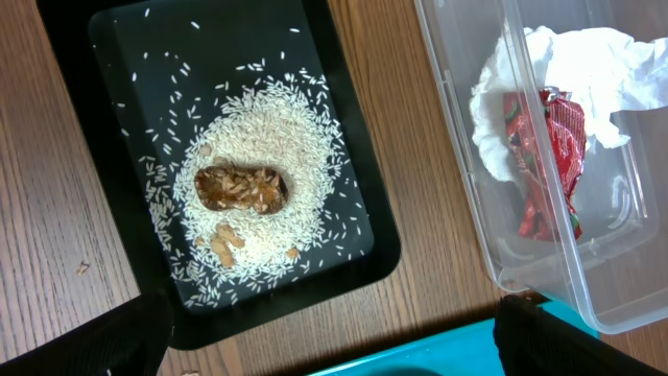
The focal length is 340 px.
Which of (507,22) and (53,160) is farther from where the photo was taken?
(53,160)

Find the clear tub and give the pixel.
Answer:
(471, 188)

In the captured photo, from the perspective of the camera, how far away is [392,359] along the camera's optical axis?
29.9cm

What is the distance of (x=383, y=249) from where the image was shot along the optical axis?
0.929 ft

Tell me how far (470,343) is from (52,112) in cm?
39.7

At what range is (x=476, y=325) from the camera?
0.311 m

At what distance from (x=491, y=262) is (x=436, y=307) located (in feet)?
0.216

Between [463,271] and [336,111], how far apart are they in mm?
187

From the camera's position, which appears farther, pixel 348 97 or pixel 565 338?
pixel 348 97

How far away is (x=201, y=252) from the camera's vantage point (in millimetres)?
270

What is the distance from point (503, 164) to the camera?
29.2cm

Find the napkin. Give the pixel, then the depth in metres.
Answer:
[585, 52], 0.295 metres

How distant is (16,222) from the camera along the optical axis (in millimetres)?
249

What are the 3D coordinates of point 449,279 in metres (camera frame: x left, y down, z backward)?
(-0.106, 0.083, -0.312)

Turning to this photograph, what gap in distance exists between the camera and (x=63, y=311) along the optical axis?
0.256m

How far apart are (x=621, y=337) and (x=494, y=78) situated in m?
0.304

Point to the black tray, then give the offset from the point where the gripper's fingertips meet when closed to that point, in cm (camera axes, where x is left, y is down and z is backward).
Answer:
[350,260], offset (-1.4, 2.8, -19.8)

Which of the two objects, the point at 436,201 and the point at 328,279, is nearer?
the point at 328,279

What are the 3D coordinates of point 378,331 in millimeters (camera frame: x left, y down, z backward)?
(-39, 127, -301)

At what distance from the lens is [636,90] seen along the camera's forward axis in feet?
0.976
